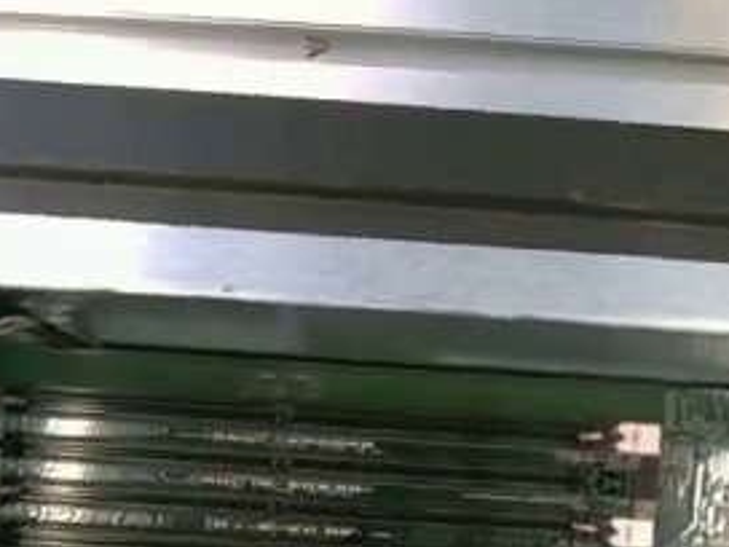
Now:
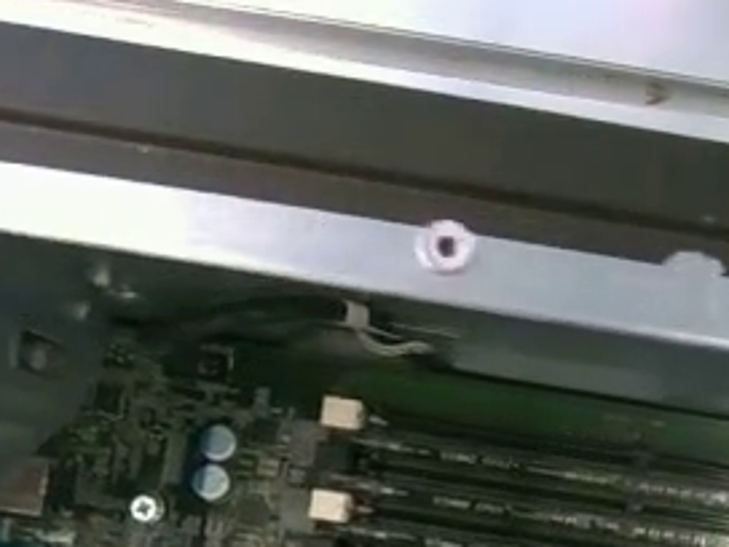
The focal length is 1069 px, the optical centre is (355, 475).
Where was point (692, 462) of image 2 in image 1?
[339, 412]
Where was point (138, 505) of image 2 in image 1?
out of view
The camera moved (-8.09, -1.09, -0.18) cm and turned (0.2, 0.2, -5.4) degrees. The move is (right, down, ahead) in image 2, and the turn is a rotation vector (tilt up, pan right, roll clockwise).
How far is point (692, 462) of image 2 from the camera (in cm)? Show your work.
In image 1: (339, 412)
Lens distortion: small
Without the rotation = (339, 412) rotated by (-0.2, -0.2, 5.4) degrees = (341, 414)
Disparity in x = 341 - 692 = -351 px
Pixels from centre = 341 - 355 = -14 px
Depth = (focal length × move right - pixels from centre × move ahead) / disparity = (1069 × (-8.09) - (-14) × (-0.18)) / (-351) = (-8648.21 - 2.52) / (-351) = -8650.73 / (-351) = 24.6 cm
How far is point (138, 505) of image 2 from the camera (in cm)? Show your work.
In image 1: out of view, so can't triangulate
Estimated depth ≈ 24.3 cm
